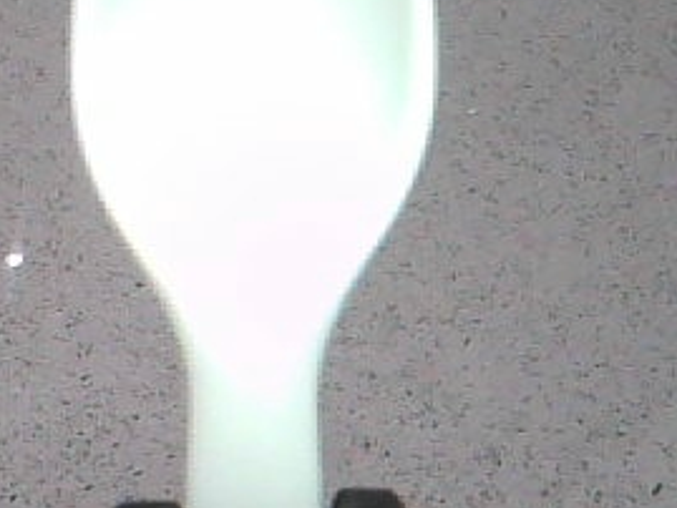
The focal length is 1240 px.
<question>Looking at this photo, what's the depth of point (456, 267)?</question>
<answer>Approx. 20.8 inches</answer>
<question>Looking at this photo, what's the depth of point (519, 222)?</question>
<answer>Approx. 21.7 inches</answer>
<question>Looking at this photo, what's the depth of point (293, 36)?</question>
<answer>Approx. 6.0 inches</answer>
